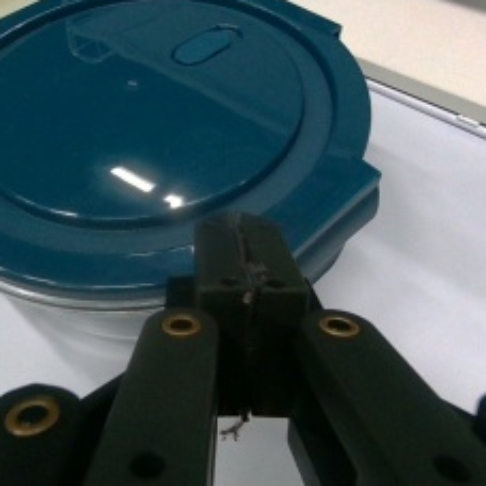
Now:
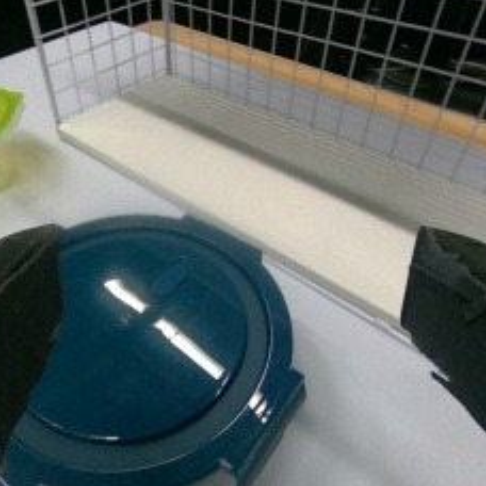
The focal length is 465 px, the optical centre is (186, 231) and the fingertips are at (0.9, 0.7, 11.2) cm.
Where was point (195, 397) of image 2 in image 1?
[240, 166]
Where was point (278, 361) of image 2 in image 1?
[345, 149]
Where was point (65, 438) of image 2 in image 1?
[41, 219]
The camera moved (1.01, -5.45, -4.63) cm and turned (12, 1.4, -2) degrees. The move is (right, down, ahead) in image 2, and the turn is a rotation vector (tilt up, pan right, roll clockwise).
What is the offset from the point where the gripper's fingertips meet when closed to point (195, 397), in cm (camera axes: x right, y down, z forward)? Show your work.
Same point in image 1: (240, 166)
Lens distortion: small
With the camera's turn undone = (240, 166) rotated by (-12, -1.4, 2) degrees = (229, 266)
Parallax in y = 266 − 397 = -131 px
Pixels from centre = 266 − 231 = 35 px
Depth = (focal length × move down − pixels from centre × move ahead) ÷ parallax = (465 × (-5.45) − 35 × (-4.63)) ÷ (-131) = (-2534.25 − (-162.05)) ÷ (-131) = -2372.2 ÷ (-131) = 18.1 cm
Right of the camera = (x − centre x) × depth ÷ focal length = (195 − 186) × 18.1 ÷ 465 = 0.4 cm
Down from the camera = (y − centre y) × depth ÷ focal length = (397 − 231) × 18.1 ÷ 465 = 6.5 cm
Offset = (right, down, depth) − fingertips = (0.4, 6.5, 18.1) − (0.9, 0.7, 11.2) = (-0.5, 5.8, 6.9) cm
If I closed now, would that point be between the fingertips? no
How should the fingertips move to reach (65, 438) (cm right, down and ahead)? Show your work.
Same point in image 1: (41, 219)
Lens distortion: small
With the camera's turn undone = (41, 219) rotated by (-12, -1.4, 2) degrees = (25, 312)
Parallax in y = 312 − 438 = -126 px
Pixels from centre = 312 − 231 = 81 px
Depth = (focal length × move down − pixels from centre × move ahead) ÷ parallax = (465 × (-5.45) − 81 × (-4.63)) ÷ (-126) = (-2534.25 − (-375.03)) ÷ (-126) = -2159.22 ÷ (-126) = 17.1 cm
Right of the camera = (x − centre x) × depth ÷ focal length = (65 − 186) × 17.1 ÷ 465 = -4.4 cm
Down from the camera = (y − centre y) × depth ÷ focal length = (438 − 231) × 17.1 ÷ 465 = 7.6 cm
Offset = (right, down, depth) − fingertips = (-4.4, 7.6, 17.1) − (0.9, 0.7, 11.2) = (-5.3, 6.9, 5.9) cm
If I closed now, would that point be between the fingertips? no
